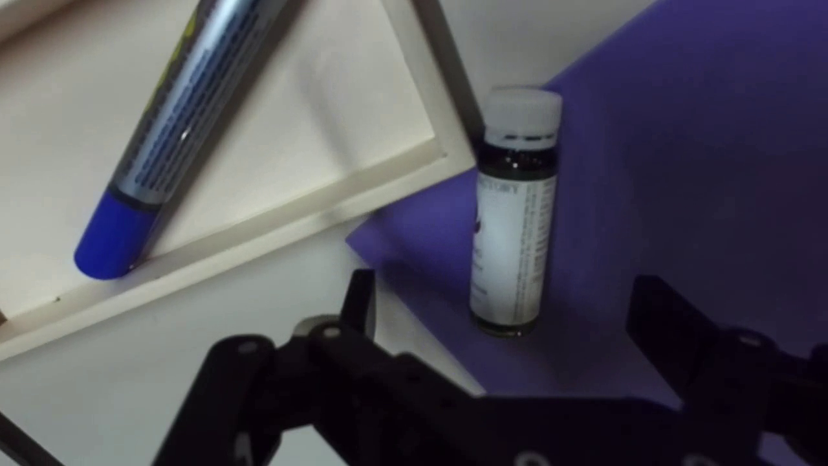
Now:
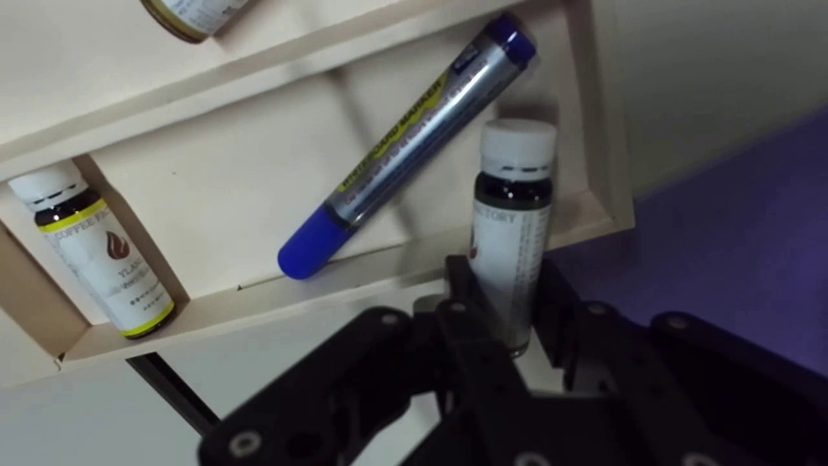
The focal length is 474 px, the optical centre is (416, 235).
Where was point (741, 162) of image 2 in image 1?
[614, 74]
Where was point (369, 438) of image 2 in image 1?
on the gripper
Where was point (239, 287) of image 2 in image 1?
[57, 298]
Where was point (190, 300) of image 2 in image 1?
[7, 320]
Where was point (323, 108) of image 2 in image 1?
[93, 62]
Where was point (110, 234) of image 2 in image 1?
out of view
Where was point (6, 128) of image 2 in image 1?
out of view
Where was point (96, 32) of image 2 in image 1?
out of view
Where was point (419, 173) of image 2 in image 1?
[225, 134]
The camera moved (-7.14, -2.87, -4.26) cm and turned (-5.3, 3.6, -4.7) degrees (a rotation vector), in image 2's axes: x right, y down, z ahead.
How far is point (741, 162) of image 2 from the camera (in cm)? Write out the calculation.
In image 1: (614, 74)
Lens distortion: small
With the camera's turn undone = (614, 74) rotated by (5.3, -3.6, 4.7) degrees = (600, 44)
Parallax in x = 600 − 741 = -141 px
Pixels from centre = 600 − 416 = 184 px
Depth = (focal length × move right − pixels from centre × move ahead) / parallax = (474 × (-7.14) − 184 × (-4.26)) / (-141) = (-3384.36 − (-783.84)) / (-141) = -2600.52 / (-141) = 18.4 cm
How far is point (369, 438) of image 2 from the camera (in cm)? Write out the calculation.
In image 1: it moves with the camera, so can't triangulate
Estimated depth ≈ 11.5 cm
